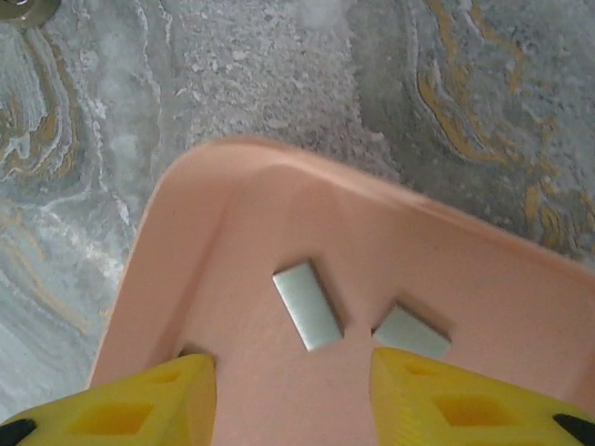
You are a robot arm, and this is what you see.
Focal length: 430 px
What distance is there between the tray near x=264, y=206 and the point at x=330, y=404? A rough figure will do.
Close to 3 inches.
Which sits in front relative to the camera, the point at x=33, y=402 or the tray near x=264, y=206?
I'd say the tray near x=264, y=206.
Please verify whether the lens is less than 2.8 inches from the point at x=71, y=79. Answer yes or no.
no
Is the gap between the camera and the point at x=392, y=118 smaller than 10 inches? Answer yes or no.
yes
